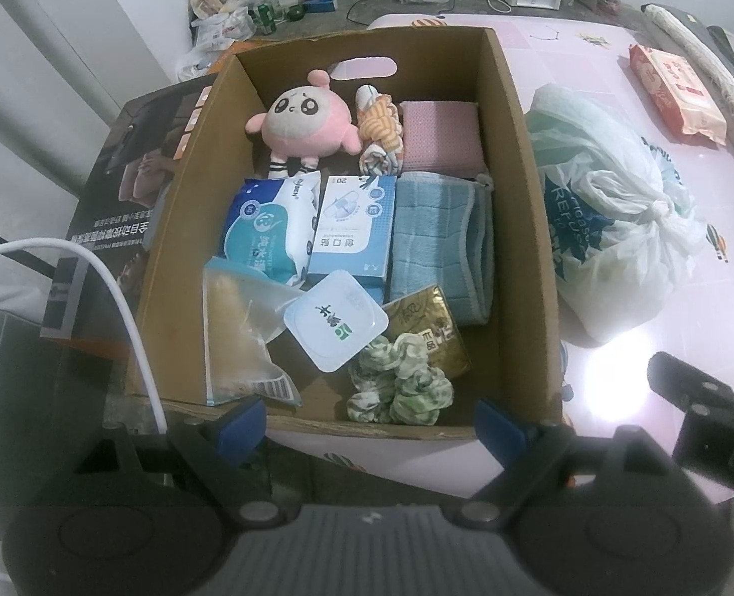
The estimated depth of the green scrunchie at (x=400, y=384) from the camera is 25.6 cm.
Comparing the folded blue towel at (x=437, y=239) and pixel (x=610, y=471), the smaller distance from the camera belongs to pixel (x=610, y=471).
When the pink plush toy at (x=304, y=121) and pixel (x=159, y=313) are compared by distance to the camera, the closer is pixel (x=159, y=313).
The distance separating the folded blue towel at (x=437, y=239) and the green scrunchie at (x=400, y=384) is roughly 13.5 cm.
The direct distance between the pink plush toy at (x=304, y=121) and pixel (x=285, y=291) works out to 18.8 cm.
Looking through the camera, pixel (x=613, y=449) is about 7.2 cm away.
Pixel (x=491, y=489) sits 6.6 cm from the camera.
The distance between the lens and pixel (x=321, y=184) is 38.1 cm.
